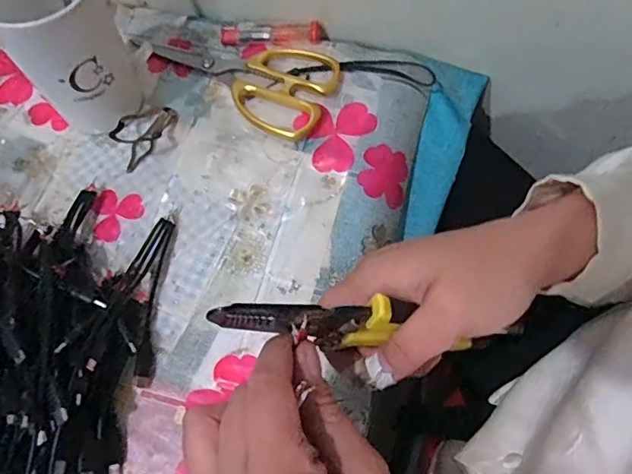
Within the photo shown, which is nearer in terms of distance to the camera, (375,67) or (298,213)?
(298,213)

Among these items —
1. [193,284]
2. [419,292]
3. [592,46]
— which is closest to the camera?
[419,292]

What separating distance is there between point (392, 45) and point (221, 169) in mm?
184

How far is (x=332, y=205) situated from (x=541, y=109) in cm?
23.5

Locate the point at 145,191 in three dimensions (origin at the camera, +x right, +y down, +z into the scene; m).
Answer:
(-0.129, -0.034, 0.403)

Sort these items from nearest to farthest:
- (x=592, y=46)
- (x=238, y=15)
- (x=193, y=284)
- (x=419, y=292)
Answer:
(x=419, y=292) < (x=193, y=284) < (x=592, y=46) < (x=238, y=15)

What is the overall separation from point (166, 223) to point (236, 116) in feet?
0.344

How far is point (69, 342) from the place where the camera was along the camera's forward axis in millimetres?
314

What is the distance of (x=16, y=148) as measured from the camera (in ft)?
1.384

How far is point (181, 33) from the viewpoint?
460 mm

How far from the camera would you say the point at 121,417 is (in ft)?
1.118

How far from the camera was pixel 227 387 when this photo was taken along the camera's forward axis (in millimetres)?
344

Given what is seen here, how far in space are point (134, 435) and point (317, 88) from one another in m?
0.284

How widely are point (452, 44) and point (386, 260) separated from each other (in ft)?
0.851

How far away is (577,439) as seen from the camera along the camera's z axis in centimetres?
24.6

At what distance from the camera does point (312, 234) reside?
384 mm

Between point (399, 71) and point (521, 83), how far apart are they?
0.115 m

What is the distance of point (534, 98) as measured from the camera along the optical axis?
0.477m

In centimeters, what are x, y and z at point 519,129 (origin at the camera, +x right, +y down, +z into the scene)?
(19.5, -10.3, 51.0)

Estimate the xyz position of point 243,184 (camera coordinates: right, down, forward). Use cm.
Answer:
(-5.5, -4.0, 40.3)

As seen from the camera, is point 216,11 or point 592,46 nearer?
point 592,46

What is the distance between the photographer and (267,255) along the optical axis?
1.248 feet

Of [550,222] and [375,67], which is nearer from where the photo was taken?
[550,222]
